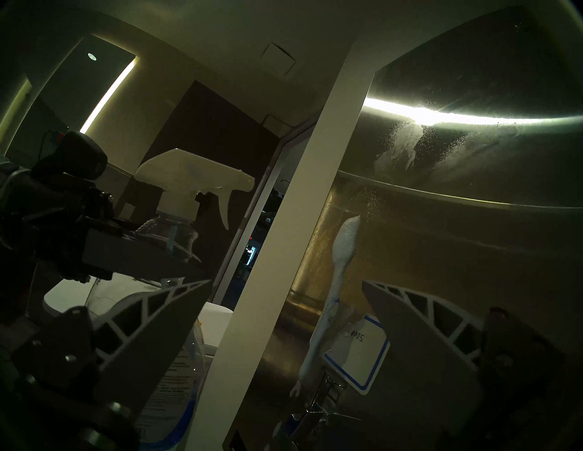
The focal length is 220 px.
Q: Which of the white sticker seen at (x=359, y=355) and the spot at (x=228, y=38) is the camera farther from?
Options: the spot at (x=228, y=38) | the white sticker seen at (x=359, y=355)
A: the spot at (x=228, y=38)
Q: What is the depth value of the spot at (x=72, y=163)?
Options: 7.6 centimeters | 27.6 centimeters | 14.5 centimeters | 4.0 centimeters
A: 14.5 centimeters
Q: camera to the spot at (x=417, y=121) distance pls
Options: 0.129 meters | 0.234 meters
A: 0.234 meters
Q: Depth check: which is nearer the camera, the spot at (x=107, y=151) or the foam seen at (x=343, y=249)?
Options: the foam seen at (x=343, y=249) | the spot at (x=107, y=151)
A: the foam seen at (x=343, y=249)
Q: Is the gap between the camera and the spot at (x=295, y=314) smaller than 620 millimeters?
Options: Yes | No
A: Yes
